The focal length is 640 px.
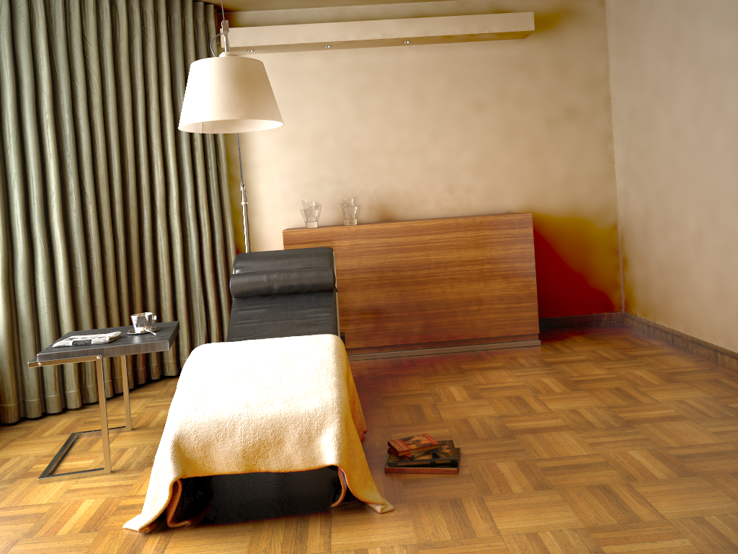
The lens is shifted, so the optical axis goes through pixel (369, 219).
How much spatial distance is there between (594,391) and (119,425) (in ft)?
7.98

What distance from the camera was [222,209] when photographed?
14.3 ft

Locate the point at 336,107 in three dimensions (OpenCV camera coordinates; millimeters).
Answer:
(-239, -813, 4630)

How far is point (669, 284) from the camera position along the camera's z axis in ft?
13.4

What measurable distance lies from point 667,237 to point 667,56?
1.13 m

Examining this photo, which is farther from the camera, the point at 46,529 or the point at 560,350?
the point at 560,350

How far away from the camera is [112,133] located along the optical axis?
3795 mm

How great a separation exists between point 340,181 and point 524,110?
1454 mm

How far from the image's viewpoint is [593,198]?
474 centimetres

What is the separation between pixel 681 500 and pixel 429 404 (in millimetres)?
1357

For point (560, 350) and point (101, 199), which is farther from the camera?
point (560, 350)

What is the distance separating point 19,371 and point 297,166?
217 cm

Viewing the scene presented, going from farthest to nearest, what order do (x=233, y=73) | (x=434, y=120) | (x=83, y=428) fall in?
(x=434, y=120) > (x=83, y=428) > (x=233, y=73)

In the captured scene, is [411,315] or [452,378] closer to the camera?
[452,378]

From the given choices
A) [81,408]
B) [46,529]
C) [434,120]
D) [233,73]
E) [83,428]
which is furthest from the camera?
[434,120]

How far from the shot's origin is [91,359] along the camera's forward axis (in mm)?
2603

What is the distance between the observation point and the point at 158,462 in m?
2.12

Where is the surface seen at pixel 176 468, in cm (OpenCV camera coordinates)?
(-61, 80, 204)

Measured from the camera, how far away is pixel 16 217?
3371 millimetres

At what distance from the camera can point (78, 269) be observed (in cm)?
359

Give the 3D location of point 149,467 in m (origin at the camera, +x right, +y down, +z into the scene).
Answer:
(-0.92, 1.03, 2.66)

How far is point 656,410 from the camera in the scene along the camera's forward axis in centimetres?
292

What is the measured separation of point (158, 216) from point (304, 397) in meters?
2.26
